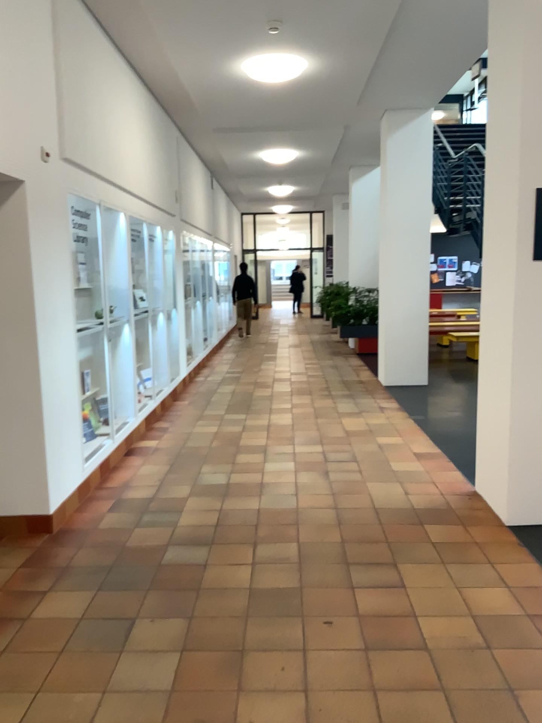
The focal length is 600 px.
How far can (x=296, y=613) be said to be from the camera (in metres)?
2.74

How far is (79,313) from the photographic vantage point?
4406mm

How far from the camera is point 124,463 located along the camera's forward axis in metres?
4.89

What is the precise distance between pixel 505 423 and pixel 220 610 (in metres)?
2.07

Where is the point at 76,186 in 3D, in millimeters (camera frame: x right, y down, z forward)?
(-1312, -1133, 4098)

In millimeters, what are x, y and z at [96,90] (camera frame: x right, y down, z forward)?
(-1277, -1933, 4441)

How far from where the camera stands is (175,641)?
255cm

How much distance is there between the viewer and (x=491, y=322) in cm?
382

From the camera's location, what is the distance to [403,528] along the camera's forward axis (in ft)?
11.8

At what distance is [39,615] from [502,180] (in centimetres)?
339

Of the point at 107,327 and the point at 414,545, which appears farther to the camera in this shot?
the point at 107,327

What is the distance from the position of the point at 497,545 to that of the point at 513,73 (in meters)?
2.65

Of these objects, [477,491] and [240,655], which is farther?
[477,491]

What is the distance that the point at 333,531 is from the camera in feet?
11.8

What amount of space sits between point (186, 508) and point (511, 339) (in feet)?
7.63

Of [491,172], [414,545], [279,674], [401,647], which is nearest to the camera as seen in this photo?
[279,674]

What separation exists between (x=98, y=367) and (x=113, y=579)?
2.06 meters

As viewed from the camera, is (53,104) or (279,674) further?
(53,104)

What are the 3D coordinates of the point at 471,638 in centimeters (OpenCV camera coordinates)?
(84, 119, 252)

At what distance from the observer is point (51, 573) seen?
3.13 m

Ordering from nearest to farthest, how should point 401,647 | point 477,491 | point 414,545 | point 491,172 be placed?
1. point 401,647
2. point 414,545
3. point 491,172
4. point 477,491

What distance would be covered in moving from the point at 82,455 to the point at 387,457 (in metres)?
2.36

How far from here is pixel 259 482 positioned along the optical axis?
173 inches
